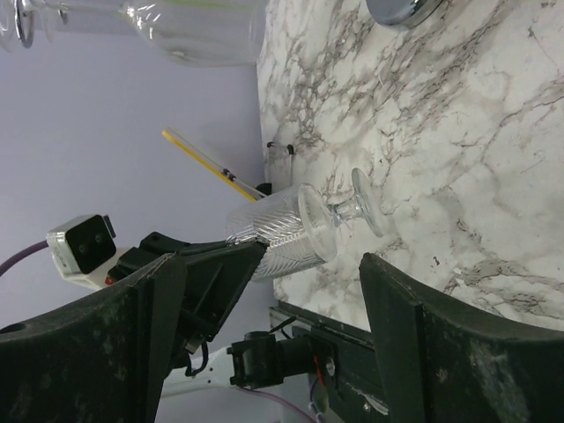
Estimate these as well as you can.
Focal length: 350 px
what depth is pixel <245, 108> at Roughly 0.976 m.
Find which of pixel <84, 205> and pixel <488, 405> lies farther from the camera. Pixel <84, 205>.
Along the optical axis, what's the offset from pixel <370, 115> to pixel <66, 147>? by 0.394 m
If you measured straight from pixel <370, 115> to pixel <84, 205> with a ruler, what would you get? Around 0.707 m.
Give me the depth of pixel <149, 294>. 0.108 m.
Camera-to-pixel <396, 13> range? About 0.340 m.
